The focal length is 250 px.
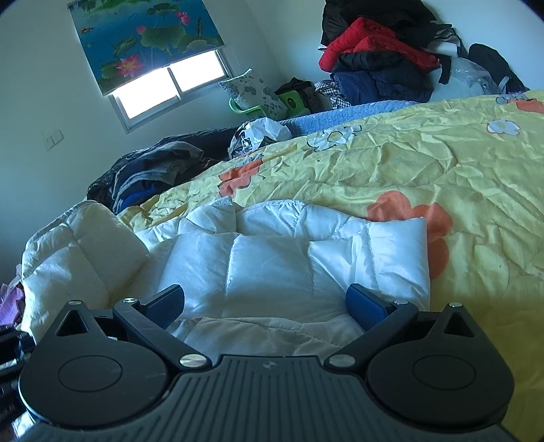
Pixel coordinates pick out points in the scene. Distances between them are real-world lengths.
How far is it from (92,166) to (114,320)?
204.5cm

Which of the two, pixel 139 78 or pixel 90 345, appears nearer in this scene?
pixel 90 345

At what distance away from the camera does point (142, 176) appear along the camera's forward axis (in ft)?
1.83

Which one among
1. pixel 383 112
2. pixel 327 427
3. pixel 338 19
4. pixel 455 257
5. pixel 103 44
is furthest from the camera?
pixel 103 44

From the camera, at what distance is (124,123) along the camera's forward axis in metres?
1.65

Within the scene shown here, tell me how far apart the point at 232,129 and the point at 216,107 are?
141.9 centimetres

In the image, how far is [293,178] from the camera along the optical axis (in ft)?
1.09

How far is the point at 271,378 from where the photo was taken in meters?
0.05

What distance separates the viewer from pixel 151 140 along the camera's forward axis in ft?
5.93

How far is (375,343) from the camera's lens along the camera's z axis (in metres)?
0.06

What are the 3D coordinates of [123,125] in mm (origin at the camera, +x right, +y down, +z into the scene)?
(-1144, -807, 1646)

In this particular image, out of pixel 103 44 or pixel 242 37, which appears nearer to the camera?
pixel 103 44

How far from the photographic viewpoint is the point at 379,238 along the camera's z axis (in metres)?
0.15

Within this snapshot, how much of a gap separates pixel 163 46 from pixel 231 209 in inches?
88.30

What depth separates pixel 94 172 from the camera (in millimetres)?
1588

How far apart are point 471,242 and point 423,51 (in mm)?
1406

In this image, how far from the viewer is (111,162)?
165.9 centimetres

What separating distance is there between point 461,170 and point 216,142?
0.75 metres

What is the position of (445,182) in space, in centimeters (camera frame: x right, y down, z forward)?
(15.9, -4.1, 18.5)

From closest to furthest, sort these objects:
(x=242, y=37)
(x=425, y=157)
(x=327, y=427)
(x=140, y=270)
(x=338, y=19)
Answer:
(x=327, y=427) < (x=140, y=270) < (x=425, y=157) < (x=338, y=19) < (x=242, y=37)

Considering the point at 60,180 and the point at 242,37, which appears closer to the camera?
the point at 60,180

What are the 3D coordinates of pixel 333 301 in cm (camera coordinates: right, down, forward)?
(3.3, 3.8, 12.5)

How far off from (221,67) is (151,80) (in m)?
0.69
